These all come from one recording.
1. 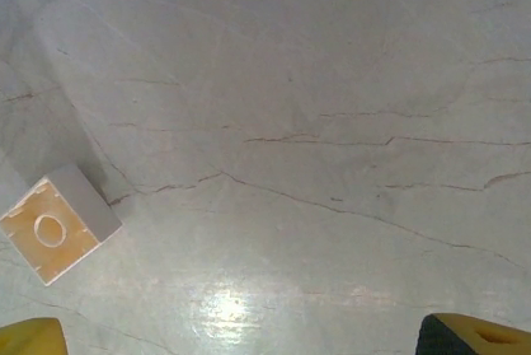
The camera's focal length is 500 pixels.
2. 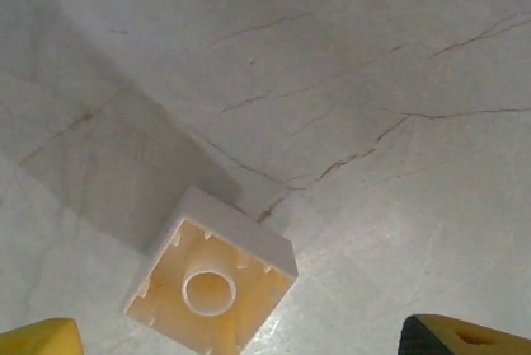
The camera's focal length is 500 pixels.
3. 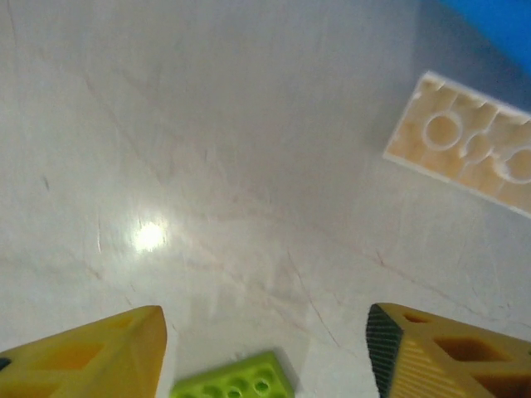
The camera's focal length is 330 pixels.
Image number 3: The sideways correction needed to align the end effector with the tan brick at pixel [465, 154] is 7 centimetres to the right.
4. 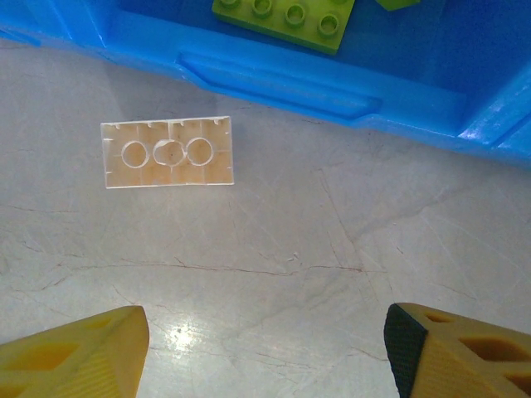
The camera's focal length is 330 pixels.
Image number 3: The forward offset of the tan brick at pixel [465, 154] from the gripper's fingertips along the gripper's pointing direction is 5 centimetres.
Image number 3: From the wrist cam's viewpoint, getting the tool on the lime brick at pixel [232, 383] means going down.
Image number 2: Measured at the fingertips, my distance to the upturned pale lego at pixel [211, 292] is 3 centimetres.
